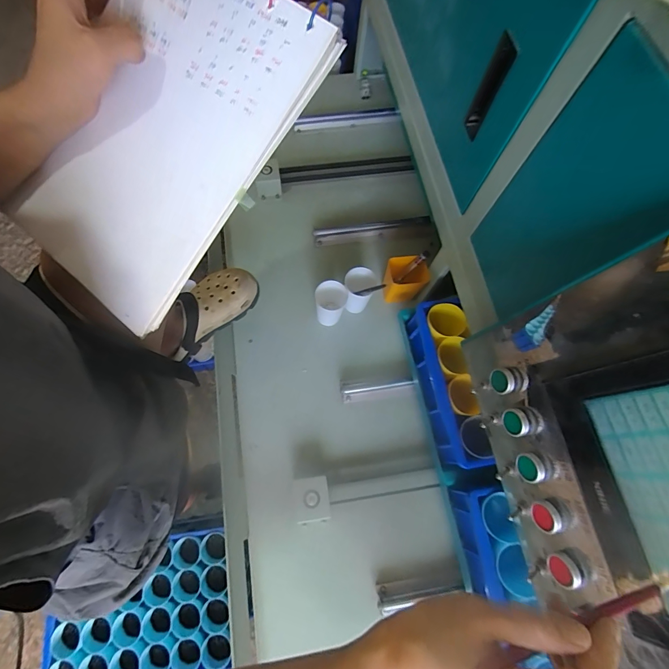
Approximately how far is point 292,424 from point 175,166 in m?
0.517

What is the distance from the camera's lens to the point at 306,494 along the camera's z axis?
0.607 m

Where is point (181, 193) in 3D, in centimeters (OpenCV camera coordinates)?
(-13.2, -12.1, 29.3)

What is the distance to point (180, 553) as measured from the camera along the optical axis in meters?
0.810

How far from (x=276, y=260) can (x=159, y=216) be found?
49.6 centimetres

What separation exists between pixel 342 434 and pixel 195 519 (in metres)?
0.686

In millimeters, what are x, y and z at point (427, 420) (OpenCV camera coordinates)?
(179, 167, 697)

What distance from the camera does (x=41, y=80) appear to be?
25.1 cm

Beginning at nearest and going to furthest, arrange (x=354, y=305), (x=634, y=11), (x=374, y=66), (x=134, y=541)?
1. (x=634, y=11)
2. (x=134, y=541)
3. (x=354, y=305)
4. (x=374, y=66)

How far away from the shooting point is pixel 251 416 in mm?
692

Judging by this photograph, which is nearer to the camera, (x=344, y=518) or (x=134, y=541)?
(x=134, y=541)

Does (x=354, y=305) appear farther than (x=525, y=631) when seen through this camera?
Yes

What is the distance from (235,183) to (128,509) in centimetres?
33.7

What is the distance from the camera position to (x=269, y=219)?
81.3cm

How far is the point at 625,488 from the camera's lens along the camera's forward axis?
0.289 meters

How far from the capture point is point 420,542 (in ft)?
2.021

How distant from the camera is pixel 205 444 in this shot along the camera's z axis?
1.163 m

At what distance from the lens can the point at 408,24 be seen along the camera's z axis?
629 millimetres

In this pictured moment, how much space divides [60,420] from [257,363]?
0.502 meters

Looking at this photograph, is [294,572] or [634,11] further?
[294,572]

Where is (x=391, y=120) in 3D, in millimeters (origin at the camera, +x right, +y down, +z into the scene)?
(149, -565, 923)

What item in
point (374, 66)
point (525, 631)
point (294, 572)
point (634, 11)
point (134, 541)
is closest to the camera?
point (525, 631)

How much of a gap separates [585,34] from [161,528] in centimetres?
64.3
